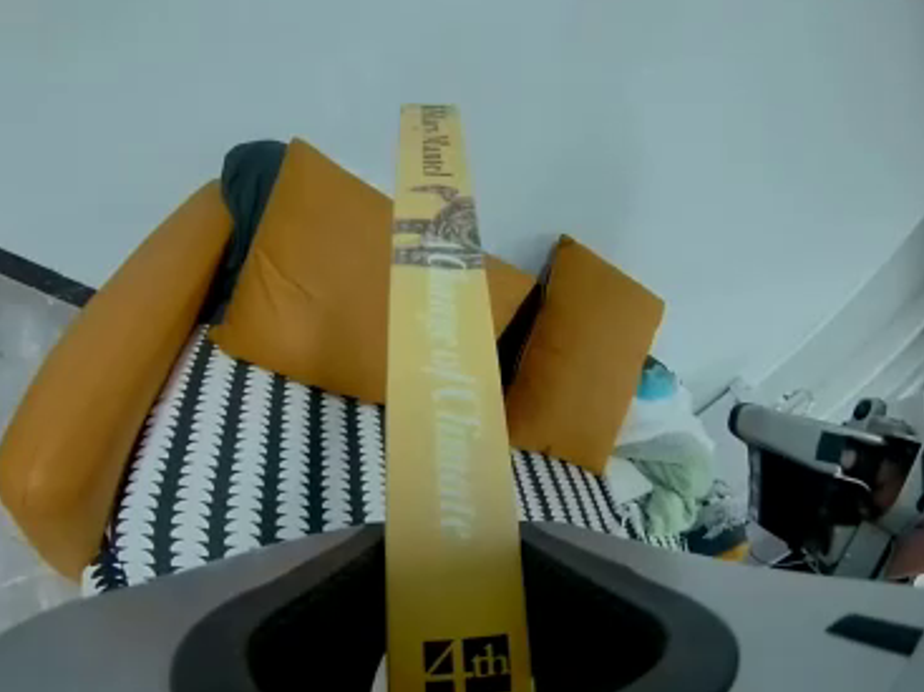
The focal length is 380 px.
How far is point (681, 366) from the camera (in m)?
1.263
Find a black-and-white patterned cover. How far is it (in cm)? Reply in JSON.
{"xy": [247, 459], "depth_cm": 47.3}
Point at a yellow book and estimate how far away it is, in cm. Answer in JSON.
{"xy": [454, 580], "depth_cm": 9.0}
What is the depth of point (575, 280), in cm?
80.8
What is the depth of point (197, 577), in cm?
6.5
